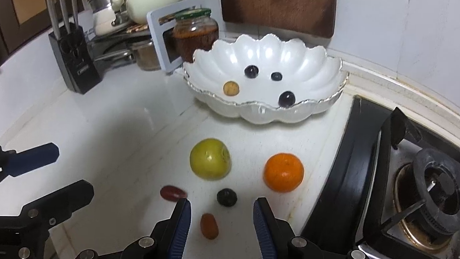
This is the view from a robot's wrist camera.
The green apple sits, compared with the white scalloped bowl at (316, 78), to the left in the photo.
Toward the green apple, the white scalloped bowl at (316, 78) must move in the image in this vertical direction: down.
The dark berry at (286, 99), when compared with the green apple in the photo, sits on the right.
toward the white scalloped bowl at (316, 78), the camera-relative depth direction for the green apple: farther
